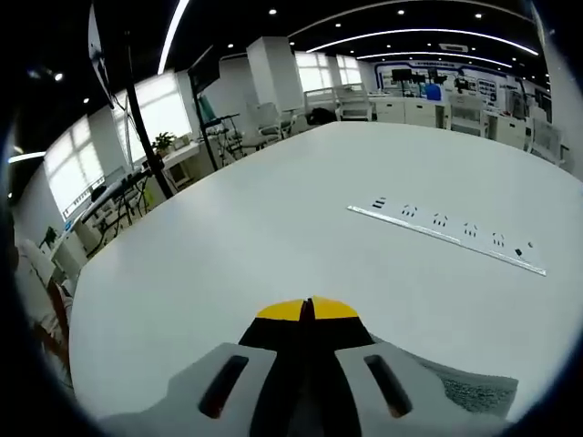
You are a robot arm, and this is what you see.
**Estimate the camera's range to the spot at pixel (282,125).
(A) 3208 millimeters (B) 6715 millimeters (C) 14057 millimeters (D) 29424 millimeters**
A

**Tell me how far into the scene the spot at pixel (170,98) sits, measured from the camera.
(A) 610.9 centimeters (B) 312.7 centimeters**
B

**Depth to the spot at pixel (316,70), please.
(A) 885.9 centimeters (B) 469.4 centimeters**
B

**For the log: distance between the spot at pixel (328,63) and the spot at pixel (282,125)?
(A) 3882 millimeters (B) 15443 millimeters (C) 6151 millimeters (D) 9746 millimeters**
A

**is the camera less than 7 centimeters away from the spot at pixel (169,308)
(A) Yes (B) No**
B

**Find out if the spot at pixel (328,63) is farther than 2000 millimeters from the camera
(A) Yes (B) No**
A

